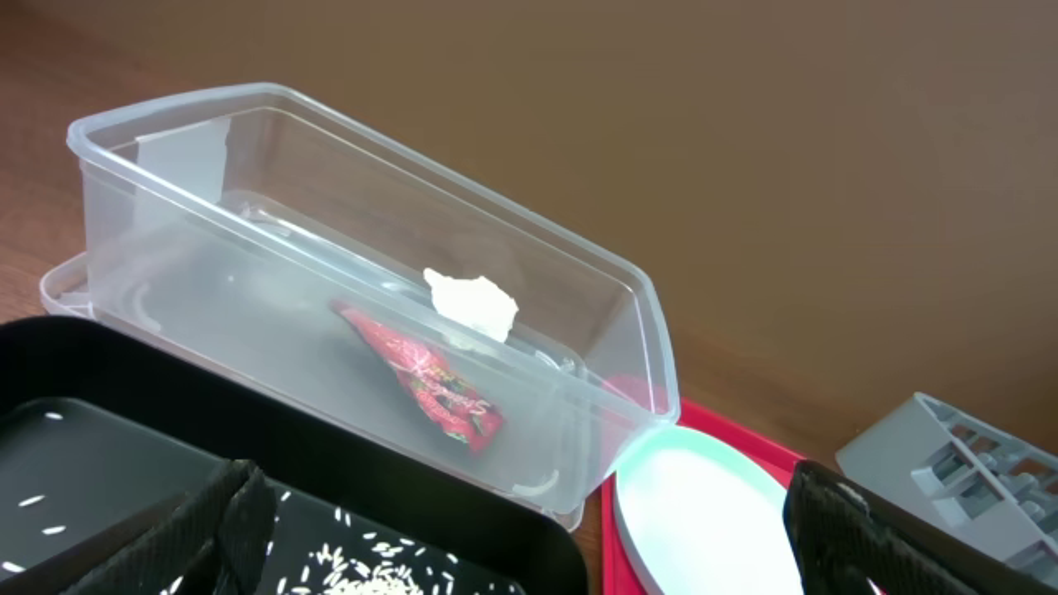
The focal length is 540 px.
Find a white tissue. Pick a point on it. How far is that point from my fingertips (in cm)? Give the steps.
Where the fingertips would meet: pixel (525, 488), depth ≈ 9.5 cm
White tissue: pixel (471, 303), depth ≈ 37.7 cm
Ahead = object depth − fingertip depth = 37.7 − 9.5 = 28.2 cm
Right of the fingertips ≈ -4.1 cm
Down from the fingertips ≈ -3.1 cm
Straight-line distance = √(ahead² + right² + down²) = √(28.2² + (-4.1)² + (-3.1)²) = 28.7 cm
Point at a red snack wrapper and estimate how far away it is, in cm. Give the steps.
Location: (457, 410)
Edge pixels: (353, 307), (491, 441)
Size in the image = √((491 − 353)² + (441 − 307)²) = 192 px
True size ≈ 10.0 cm
Depth = focal length × true size ÷ size in the image = 540 × 10.0 ÷ 192 = 28.1 cm
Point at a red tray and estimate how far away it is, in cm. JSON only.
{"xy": [777, 460], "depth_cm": 47.8}
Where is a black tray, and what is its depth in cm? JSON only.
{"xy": [159, 418], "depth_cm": 24.5}
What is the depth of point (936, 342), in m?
0.656
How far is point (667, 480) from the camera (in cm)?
38.5
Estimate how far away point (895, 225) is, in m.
0.591
